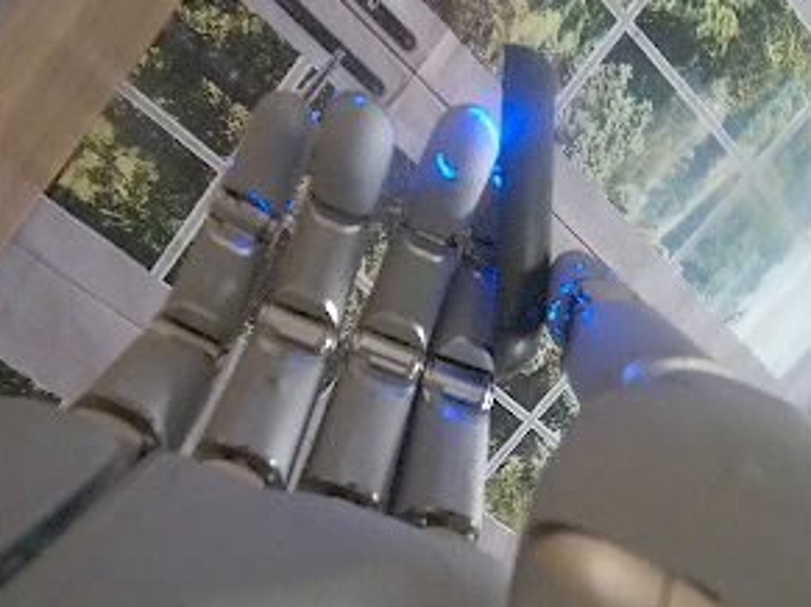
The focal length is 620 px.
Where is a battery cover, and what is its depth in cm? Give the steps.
Location: (528, 185)
Opposite edges: (519, 369), (530, 49)
Size in pixels = sqrt((530 - 519)^2 + (369 - 49)^2) = 320 px
True size: about 6.3 cm
Depth = focal length * true size / size in pixels = 620 * 6.3 / 320 = 12.2 cm
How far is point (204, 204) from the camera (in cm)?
55.2
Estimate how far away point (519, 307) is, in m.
0.123
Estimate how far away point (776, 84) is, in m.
0.590
